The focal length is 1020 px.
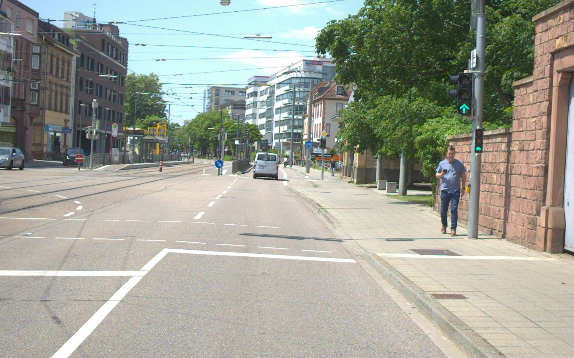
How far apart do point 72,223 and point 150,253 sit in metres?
5.72

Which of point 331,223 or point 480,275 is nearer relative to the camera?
point 480,275

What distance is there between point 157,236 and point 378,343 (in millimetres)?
9326

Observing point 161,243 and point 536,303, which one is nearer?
point 536,303

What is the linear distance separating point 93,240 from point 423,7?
15.9m

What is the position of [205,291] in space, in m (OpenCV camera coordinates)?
(-0.84, 1.23, 10.84)

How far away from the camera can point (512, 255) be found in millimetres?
15601

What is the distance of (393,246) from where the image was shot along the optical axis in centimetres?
1752

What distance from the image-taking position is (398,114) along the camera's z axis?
45.4 metres

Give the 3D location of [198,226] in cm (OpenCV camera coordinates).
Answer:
(-167, 98, 1969)

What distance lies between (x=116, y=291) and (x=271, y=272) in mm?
2790

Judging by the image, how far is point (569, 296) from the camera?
10403mm

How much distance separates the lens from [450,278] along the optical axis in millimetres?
12090

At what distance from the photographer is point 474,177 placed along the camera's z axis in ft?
78.3

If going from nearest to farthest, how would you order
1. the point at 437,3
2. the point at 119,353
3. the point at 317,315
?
the point at 119,353, the point at 317,315, the point at 437,3

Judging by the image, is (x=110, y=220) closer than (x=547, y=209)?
No

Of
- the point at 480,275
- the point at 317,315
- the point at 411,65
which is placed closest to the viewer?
the point at 317,315

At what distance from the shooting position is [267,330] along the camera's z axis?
8685 mm

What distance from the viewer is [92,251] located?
14688 mm

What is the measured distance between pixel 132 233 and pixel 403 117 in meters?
29.7

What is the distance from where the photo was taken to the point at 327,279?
12501 mm

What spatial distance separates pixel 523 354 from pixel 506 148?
44.8 ft

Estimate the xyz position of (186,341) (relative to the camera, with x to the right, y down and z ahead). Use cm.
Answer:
(-78, 131, 808)
